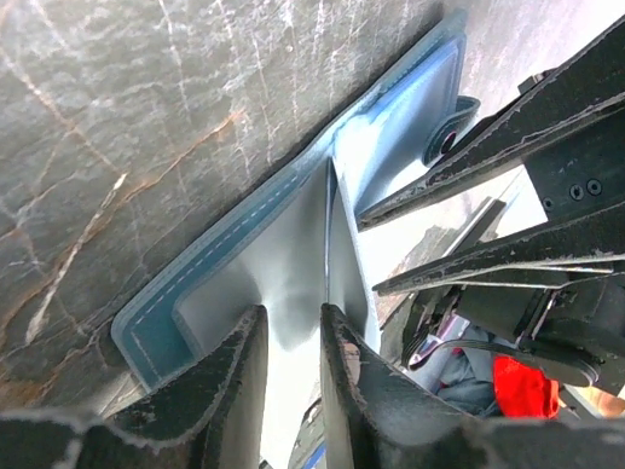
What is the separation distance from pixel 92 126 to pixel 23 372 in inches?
1.77

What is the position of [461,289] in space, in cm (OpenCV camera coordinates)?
(12.1, 4.5, 43.0)

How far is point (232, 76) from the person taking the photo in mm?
103

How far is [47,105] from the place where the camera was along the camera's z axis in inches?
2.83

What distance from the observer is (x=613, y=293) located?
15.05 inches

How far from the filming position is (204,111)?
0.101 metres

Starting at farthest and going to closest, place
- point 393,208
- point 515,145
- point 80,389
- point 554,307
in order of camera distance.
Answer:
point 554,307 > point 393,208 > point 515,145 > point 80,389

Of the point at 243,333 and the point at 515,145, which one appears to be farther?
the point at 515,145

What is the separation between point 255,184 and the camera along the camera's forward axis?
0.418ft

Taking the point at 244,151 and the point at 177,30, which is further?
the point at 244,151

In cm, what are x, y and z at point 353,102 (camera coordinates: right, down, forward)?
(1.2, -3.8, 15.3)

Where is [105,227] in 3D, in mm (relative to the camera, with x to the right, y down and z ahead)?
(-37, -1, 91)

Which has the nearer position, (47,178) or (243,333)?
(47,178)

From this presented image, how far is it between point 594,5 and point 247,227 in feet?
1.630

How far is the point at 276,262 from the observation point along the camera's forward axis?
0.145 meters

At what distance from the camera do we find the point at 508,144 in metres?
0.158

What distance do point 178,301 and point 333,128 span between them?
64mm

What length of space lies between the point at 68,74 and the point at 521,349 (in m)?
0.400

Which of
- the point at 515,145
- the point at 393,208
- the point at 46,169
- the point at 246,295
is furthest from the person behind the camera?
the point at 393,208

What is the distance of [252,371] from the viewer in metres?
0.116

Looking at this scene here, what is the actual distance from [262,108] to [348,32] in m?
0.035

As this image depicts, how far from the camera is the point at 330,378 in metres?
0.114

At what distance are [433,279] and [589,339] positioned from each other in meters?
0.258
